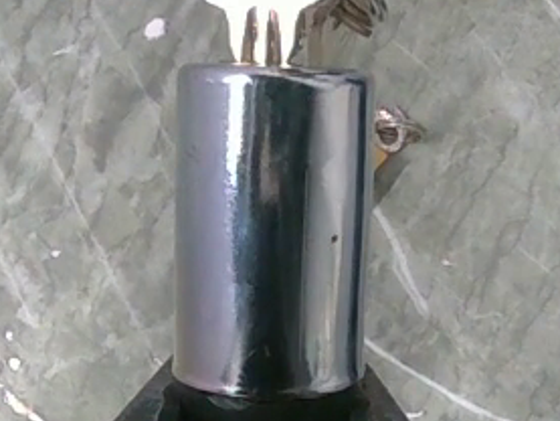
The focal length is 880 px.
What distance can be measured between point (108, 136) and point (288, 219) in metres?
0.18

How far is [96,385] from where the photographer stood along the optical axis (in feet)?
0.87

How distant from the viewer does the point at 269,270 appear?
105 millimetres

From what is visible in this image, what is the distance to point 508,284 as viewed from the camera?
0.25 meters

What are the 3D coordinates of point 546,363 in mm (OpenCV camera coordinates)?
(77, 44, 245)

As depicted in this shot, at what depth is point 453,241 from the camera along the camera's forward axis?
0.25 meters

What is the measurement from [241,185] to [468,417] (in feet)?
0.54

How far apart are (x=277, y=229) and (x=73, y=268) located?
17.9 cm

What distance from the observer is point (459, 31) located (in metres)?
0.26

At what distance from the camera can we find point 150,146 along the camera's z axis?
0.27 m

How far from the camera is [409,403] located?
249mm

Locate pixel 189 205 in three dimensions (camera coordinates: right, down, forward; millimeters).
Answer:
(-11, 0, 110)

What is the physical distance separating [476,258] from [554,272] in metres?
0.02

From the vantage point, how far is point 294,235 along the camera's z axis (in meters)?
0.10

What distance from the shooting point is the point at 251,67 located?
107mm

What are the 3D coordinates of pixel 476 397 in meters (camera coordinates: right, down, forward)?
(0.057, 0.054, 0.246)
